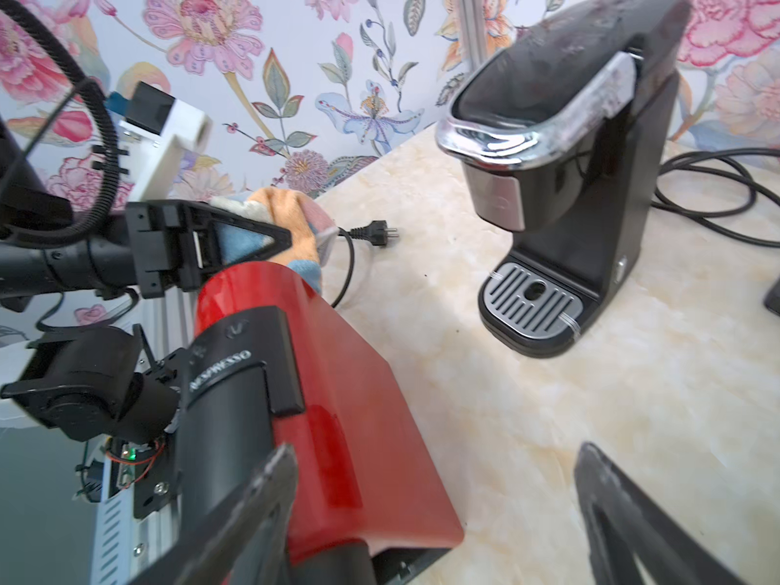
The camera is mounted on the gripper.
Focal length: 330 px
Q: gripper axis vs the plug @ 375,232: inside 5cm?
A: no
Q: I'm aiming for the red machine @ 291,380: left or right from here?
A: left
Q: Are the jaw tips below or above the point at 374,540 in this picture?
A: above
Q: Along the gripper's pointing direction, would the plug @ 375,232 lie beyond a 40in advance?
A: no
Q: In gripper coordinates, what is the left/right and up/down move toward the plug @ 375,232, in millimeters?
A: left 93mm, down 72mm
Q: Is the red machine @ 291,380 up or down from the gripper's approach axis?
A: down
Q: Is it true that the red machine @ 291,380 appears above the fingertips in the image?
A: yes
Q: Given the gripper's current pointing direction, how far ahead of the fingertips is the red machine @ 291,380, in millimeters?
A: 66mm
